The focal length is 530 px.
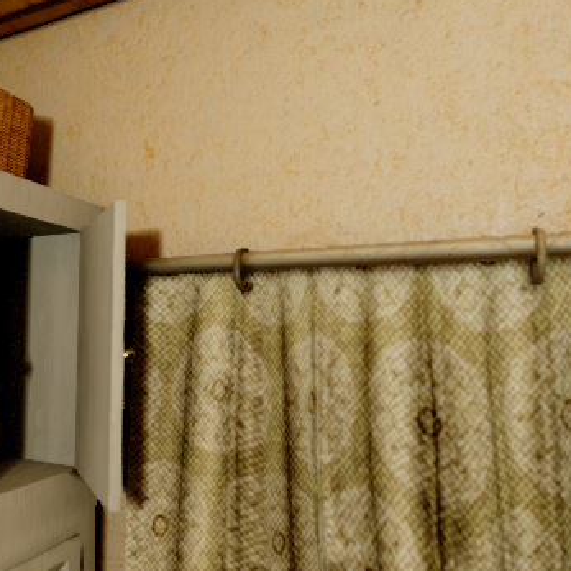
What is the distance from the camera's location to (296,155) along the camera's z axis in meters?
0.95

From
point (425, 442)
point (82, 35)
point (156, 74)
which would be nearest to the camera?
point (425, 442)

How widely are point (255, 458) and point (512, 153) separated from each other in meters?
0.60

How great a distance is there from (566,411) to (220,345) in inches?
18.8

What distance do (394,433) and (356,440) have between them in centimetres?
6

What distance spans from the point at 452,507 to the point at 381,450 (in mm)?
108

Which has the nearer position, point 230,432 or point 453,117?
point 230,432

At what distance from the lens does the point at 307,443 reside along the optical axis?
2.71 feet

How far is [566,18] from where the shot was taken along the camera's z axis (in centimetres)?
84

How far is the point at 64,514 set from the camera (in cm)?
87

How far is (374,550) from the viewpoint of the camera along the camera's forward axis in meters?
0.72

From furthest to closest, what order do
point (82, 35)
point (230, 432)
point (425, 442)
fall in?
point (82, 35), point (230, 432), point (425, 442)

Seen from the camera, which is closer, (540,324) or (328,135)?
(540,324)

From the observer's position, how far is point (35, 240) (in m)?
0.99

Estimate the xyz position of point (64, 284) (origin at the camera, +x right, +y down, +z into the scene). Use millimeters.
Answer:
(-428, 0, 957)

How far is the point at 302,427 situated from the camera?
0.84 metres

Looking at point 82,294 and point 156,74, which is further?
point 156,74

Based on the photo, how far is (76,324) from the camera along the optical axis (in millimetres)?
941

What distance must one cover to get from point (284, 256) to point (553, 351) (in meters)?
0.38

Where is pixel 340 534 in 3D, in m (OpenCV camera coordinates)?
(0.07, 0.34, 0.71)

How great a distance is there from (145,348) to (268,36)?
1.99ft

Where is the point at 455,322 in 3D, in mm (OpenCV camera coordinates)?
(217, 52, 743)

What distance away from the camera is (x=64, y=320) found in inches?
37.4
